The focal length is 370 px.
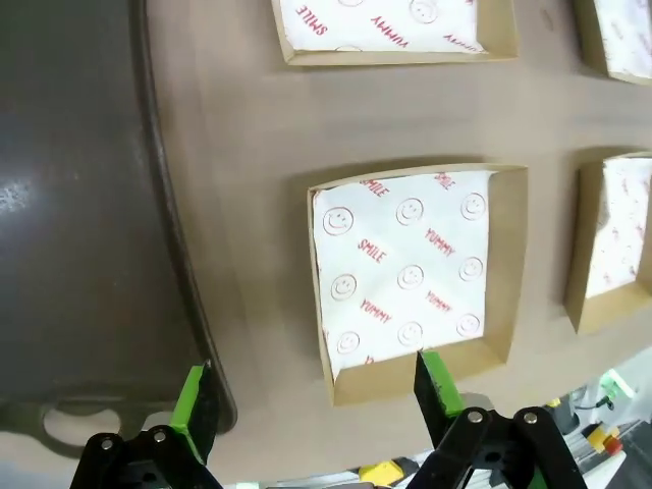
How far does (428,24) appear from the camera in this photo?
0.18 meters

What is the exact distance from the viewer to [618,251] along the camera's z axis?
26.3 cm

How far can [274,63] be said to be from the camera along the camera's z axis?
0.595 feet

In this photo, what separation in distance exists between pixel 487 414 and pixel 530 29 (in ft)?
0.78

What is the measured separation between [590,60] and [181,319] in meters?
0.34

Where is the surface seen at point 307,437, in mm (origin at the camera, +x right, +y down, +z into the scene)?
(-14, 152, 271)

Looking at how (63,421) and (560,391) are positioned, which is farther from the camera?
(560,391)

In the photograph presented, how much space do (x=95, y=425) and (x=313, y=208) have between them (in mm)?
251

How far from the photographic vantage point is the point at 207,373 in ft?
0.43

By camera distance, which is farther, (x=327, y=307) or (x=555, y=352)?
(x=555, y=352)

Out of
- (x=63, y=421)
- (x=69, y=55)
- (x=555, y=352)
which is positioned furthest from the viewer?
(x=555, y=352)

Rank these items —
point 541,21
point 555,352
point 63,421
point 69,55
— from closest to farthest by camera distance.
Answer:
point 69,55 < point 541,21 < point 63,421 < point 555,352

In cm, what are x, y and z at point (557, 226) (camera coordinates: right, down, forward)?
(17.7, -1.7, 24.2)

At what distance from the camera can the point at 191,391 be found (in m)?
0.12

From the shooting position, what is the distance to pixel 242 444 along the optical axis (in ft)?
0.87

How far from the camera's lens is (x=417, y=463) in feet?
1.71

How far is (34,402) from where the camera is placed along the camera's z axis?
0.23 meters

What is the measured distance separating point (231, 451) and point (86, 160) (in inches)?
9.61

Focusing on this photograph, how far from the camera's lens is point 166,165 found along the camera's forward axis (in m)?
0.19

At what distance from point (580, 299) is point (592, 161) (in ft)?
0.36

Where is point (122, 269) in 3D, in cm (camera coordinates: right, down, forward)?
(-12.3, 1.3, 20.1)

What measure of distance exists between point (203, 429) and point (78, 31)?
215 millimetres
